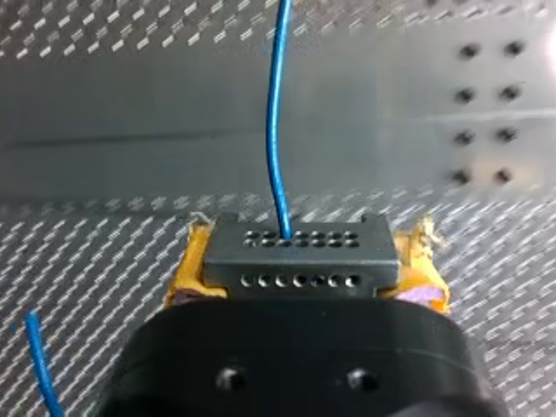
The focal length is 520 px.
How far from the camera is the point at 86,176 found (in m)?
0.449

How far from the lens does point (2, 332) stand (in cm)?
51.2

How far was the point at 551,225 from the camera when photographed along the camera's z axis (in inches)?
15.69

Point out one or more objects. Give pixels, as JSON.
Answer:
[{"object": "blue cable", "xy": [273, 112]}, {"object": "dark grey connector", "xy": [297, 261]}]

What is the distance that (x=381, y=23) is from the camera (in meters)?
0.375

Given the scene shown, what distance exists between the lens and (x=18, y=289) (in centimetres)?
49.5

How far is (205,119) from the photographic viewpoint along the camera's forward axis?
0.417 m

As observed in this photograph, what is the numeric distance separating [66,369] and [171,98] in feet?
0.938

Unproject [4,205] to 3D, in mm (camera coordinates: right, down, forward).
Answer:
(-238, -2, 471)

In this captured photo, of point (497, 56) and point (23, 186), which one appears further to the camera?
point (23, 186)

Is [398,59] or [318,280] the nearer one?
[318,280]

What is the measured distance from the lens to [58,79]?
427 mm

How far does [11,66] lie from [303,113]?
0.772 ft

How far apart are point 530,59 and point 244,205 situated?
240 millimetres

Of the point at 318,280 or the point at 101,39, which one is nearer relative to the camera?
the point at 318,280

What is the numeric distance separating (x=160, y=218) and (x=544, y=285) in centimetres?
32.2

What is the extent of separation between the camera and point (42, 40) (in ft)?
1.376

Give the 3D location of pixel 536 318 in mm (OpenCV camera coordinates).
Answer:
(215, 92, 425)
